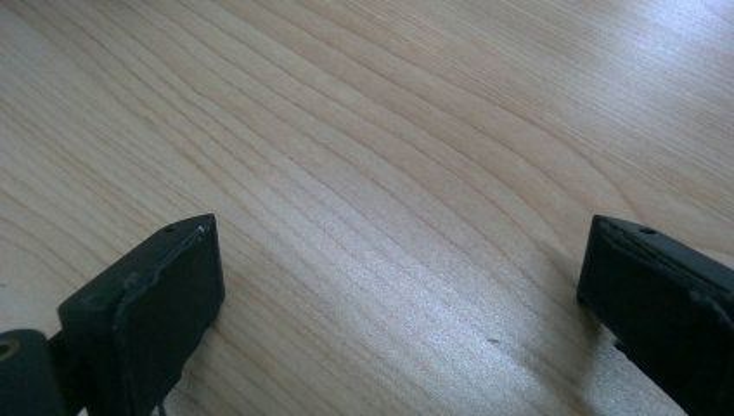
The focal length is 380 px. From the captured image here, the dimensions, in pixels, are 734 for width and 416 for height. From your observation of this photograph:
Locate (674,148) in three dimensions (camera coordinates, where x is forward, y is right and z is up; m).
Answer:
(0.118, 0.097, 0.019)

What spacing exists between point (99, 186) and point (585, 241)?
0.14 metres

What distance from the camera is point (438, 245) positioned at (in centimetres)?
10.4

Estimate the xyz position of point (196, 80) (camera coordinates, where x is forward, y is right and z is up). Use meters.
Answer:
(0.132, -0.060, 0.045)

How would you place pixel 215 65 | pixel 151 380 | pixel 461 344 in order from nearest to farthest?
pixel 151 380 → pixel 461 344 → pixel 215 65

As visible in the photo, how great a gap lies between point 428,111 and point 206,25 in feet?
0.31

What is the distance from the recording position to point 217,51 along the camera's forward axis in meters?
0.14

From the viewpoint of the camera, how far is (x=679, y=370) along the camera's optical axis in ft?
0.20

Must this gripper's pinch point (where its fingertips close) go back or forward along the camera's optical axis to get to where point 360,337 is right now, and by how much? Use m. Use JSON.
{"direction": "back", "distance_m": 0.019}

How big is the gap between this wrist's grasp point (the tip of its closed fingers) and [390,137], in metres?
0.03

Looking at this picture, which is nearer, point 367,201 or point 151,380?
point 151,380

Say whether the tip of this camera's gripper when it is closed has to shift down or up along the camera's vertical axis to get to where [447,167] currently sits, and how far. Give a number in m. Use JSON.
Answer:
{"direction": "up", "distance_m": 0.019}

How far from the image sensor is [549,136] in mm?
120

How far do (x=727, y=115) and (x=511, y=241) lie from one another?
0.298ft

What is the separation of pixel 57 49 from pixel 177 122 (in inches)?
2.48

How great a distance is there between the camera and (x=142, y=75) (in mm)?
133

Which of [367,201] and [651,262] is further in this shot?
[367,201]

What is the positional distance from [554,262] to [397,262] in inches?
1.68

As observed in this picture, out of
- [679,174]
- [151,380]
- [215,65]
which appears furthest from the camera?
[215,65]

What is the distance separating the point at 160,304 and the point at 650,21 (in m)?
0.19

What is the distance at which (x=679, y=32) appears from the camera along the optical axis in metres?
0.14

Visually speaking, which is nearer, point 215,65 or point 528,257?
point 528,257

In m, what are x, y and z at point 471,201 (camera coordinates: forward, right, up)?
(0.110, 0.031, 0.002)

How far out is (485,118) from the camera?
0.12 metres

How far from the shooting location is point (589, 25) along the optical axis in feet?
0.47

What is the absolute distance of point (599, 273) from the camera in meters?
0.08

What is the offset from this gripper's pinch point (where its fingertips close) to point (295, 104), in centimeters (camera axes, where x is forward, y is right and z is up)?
(1.4, -3.3, 4.1)
